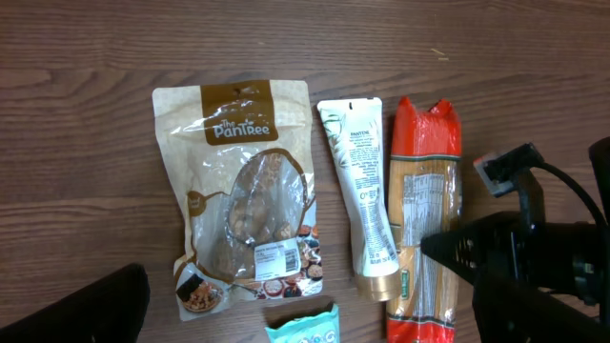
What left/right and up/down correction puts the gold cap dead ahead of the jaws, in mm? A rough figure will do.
right: 74 millimetres; down: 169 millimetres
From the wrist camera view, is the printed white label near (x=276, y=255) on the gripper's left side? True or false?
true
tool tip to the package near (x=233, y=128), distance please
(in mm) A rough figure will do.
227 millimetres
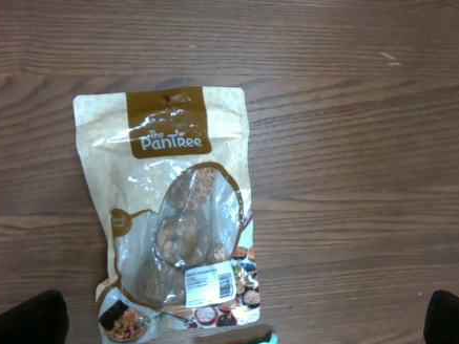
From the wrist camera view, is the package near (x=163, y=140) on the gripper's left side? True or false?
true
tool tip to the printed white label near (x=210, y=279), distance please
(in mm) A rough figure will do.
227 millimetres
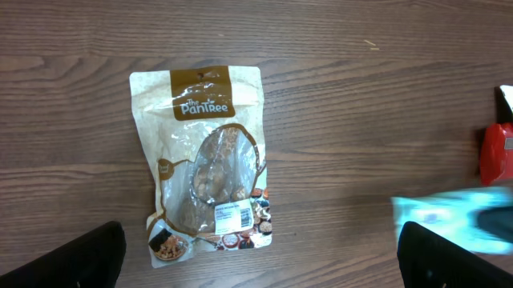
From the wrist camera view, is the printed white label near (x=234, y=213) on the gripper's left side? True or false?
true
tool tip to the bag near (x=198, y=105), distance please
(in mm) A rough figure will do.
225 millimetres
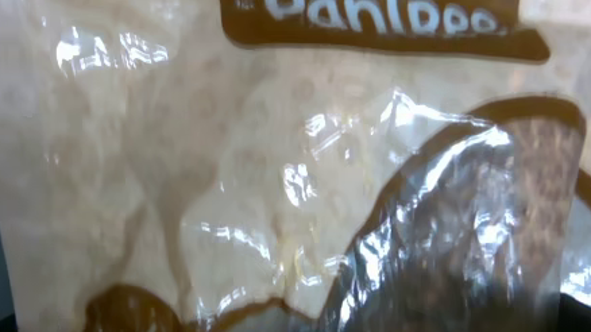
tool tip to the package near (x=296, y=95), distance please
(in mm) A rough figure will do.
48 millimetres
